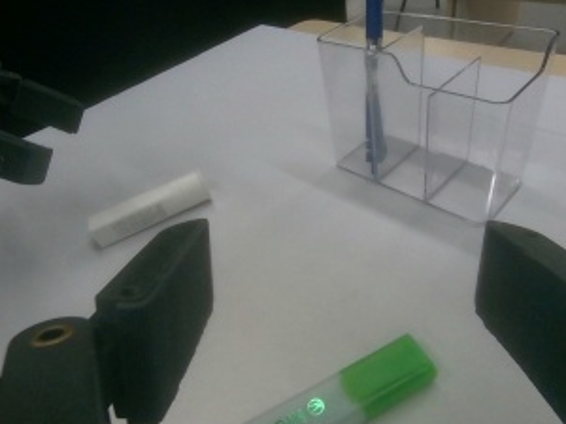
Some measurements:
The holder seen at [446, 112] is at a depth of 22.0 centimetres.
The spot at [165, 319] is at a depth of 7.2 centimetres.
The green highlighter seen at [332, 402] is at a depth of 17.7 centimetres.
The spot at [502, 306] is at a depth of 8.7 centimetres.
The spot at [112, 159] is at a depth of 40.9 centimetres.
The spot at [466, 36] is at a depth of 24.9 centimetres.
